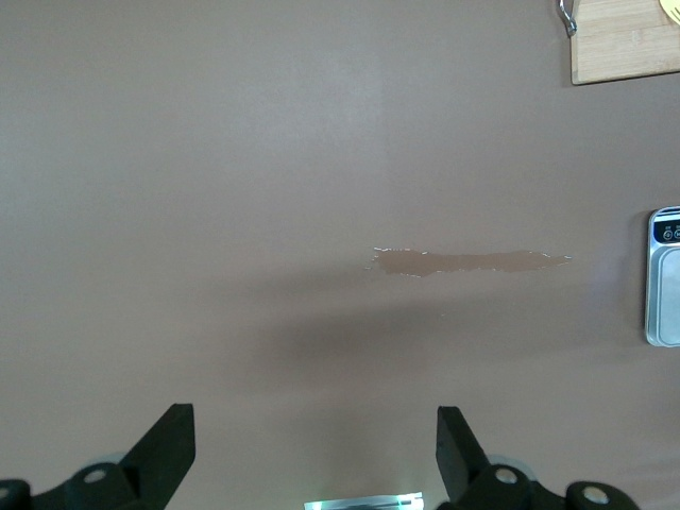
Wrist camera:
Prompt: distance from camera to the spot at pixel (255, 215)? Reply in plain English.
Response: Looks like 57.6 centimetres.

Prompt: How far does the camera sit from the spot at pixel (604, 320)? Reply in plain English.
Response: About 60.6 centimetres.

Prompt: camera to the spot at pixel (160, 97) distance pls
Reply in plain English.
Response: 54.2 centimetres, roughly.

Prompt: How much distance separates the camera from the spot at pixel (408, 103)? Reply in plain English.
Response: I'd estimate 54.4 centimetres.

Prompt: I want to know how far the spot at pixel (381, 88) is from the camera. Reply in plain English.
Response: About 54.0 centimetres from the camera.

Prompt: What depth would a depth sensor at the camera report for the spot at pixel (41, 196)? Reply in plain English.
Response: 57.0 centimetres from the camera.

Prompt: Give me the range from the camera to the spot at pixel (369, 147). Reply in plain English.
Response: 55.6 centimetres.

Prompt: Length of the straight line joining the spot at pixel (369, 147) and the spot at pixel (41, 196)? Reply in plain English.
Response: About 46.0 centimetres.

